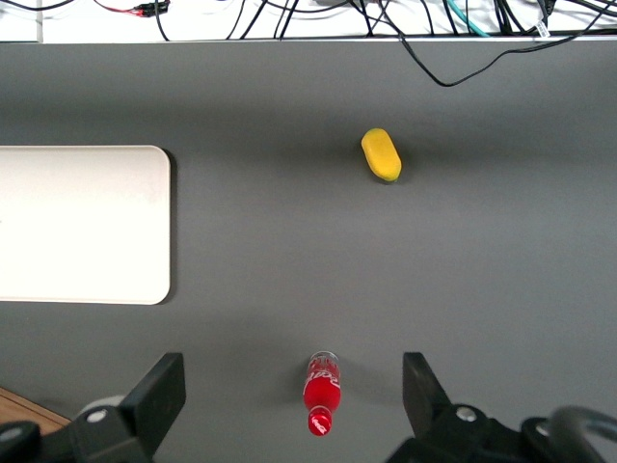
Tell me which of the bottle near x=323, y=391 and the tray near x=82, y=225 is more distant from the lens.

the tray

distance camera the point at x=410, y=83
[centimeters]

60.3cm

Checking: how far is the point at x=509, y=23 from my camera right now? [centimeters]

59.3cm

From the camera, how far is the point at x=327, y=140? [centimeters]

61.1cm

What's the depth to the point at x=241, y=241? [centimeters]

62.2cm

the camera and the point at x=64, y=48 more than 30cm apart? Reply YES or NO.

YES

Now find how far the bottle near x=323, y=391 is from the point at x=137, y=57. [centimeters]

61.0cm

How far is the point at x=541, y=130 from where the picture was taken? [centimeters]

59.4cm

